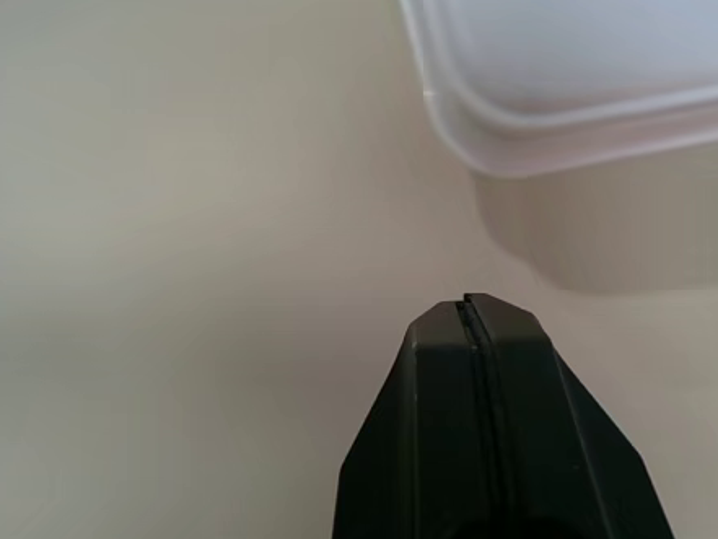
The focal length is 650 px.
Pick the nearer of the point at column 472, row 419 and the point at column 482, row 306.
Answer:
the point at column 472, row 419
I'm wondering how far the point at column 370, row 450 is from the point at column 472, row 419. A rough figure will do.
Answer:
1cm
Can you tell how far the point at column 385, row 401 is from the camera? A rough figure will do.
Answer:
7cm
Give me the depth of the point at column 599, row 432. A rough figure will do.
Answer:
6cm
